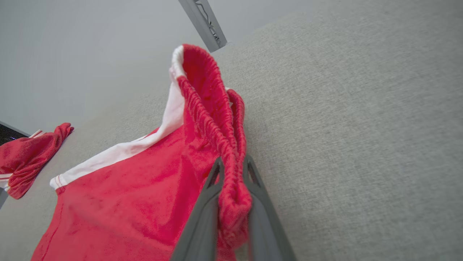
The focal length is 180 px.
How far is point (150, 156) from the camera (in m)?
0.193
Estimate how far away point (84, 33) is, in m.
0.510
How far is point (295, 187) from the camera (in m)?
0.124
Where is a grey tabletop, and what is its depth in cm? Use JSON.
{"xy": [362, 126], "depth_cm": 12.7}
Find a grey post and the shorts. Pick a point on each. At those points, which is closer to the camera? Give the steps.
Grey post: pixel (202, 22), depth: about 52.1 cm
Shorts: pixel (137, 196), depth: about 16.6 cm
Compare the depths: 16.6 < 52.1
Closer to the camera: shorts
